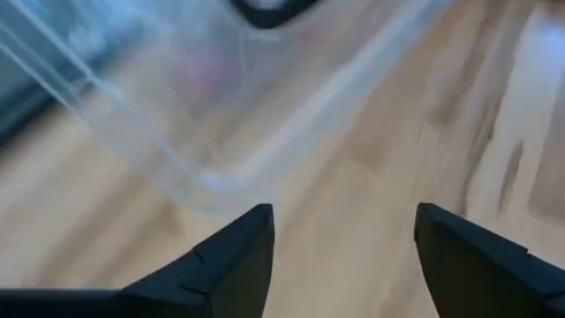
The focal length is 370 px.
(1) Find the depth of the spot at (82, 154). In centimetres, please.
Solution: Approx. 38.6 cm.
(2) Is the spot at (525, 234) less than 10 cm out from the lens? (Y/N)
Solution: N.
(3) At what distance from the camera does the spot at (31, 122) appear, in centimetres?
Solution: Approx. 41.5 cm.
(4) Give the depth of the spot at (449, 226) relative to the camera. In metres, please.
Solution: Approx. 0.083 m.
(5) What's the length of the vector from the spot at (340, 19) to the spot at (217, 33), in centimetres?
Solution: Approx. 16.4 cm.
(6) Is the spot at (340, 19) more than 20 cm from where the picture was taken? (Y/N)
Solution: Y.
